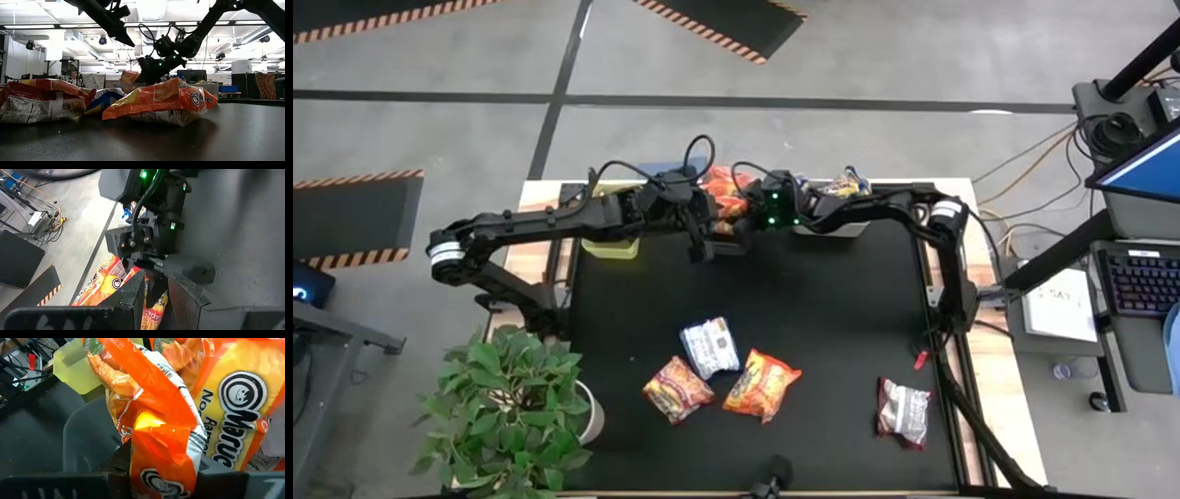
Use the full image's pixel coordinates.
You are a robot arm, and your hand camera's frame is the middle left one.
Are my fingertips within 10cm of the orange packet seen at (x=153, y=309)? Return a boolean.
false
